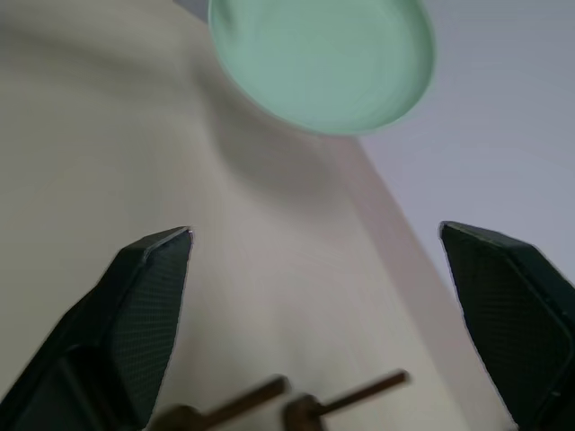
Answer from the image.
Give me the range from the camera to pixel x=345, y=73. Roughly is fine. approximately 323 mm
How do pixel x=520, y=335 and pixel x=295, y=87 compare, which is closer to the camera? pixel x=520, y=335
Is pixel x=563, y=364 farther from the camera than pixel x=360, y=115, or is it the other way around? pixel x=360, y=115
